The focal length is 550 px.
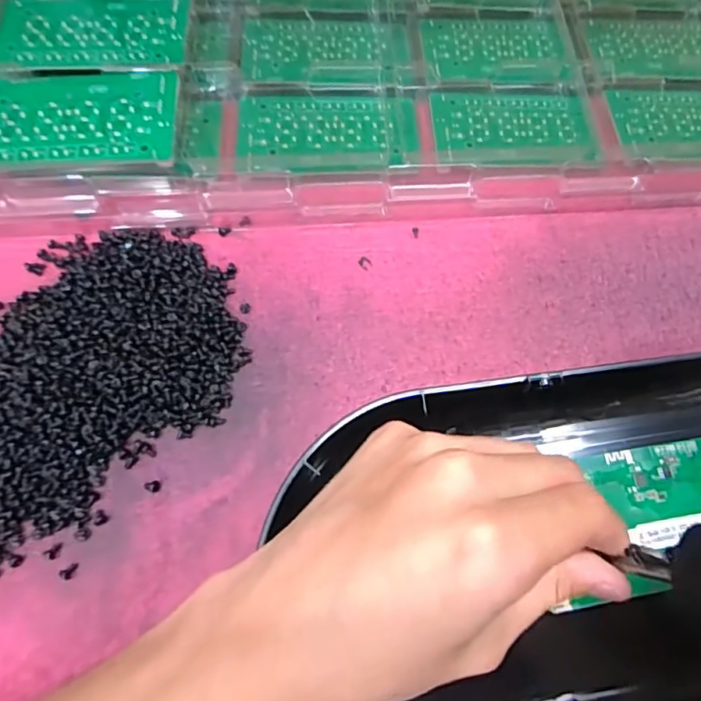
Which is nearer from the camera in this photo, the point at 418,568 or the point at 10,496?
the point at 418,568

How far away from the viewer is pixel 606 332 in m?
0.288

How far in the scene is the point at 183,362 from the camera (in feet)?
0.946

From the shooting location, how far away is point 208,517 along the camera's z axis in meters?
0.276

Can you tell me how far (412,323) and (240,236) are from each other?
4.28 inches

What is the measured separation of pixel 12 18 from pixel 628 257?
39.7 centimetres

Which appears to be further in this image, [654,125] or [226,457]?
[654,125]

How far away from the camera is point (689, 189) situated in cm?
30.5

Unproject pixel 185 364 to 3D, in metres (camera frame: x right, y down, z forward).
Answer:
(-0.077, 0.004, 0.288)

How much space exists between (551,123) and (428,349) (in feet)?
0.553

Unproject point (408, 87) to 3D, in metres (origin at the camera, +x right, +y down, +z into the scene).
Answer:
(0.038, -0.167, 0.329)

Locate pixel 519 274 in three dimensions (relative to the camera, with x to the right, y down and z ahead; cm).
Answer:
(9.7, -4.4, 30.1)

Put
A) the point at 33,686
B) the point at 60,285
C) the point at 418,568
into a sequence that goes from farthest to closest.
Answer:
the point at 60,285
the point at 33,686
the point at 418,568

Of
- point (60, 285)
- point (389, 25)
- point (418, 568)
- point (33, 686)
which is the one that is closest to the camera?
point (418, 568)

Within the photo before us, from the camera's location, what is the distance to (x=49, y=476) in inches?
11.06

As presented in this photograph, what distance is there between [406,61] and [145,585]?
0.321 meters

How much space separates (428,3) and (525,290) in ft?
0.728

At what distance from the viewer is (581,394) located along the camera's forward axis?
0.902 ft

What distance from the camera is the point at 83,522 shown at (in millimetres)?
278

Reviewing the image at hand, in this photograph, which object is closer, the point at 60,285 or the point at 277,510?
the point at 277,510

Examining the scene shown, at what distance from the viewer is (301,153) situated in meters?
0.321

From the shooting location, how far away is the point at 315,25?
356 millimetres

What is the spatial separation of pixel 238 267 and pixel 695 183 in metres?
0.277
